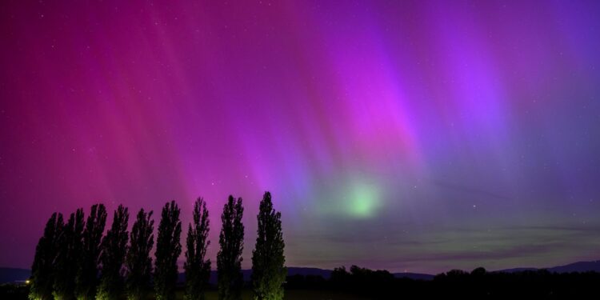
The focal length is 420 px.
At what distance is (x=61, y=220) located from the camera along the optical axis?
5359 centimetres

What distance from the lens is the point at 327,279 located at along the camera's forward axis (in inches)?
2356

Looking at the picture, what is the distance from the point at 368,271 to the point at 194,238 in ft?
90.4

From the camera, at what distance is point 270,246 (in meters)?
33.0

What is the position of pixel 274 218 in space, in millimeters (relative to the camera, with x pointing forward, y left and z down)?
(34188, 2130, 5637)

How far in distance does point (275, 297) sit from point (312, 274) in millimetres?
34856

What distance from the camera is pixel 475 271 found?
48.5 m

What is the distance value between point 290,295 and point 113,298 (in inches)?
790

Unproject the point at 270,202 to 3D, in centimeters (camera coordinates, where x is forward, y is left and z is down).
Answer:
(3538, 254, 441)

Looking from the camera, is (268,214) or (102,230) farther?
(102,230)

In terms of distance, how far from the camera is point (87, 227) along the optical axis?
51969 millimetres

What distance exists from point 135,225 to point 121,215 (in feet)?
15.4

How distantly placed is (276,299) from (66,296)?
30.3 metres

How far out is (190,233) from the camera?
142 feet

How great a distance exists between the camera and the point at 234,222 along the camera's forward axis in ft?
136

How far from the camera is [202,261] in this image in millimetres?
40594

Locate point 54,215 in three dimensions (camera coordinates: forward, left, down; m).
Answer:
(53.72, 31.67, 8.45)

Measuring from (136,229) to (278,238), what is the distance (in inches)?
906

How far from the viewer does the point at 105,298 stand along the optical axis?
144 ft
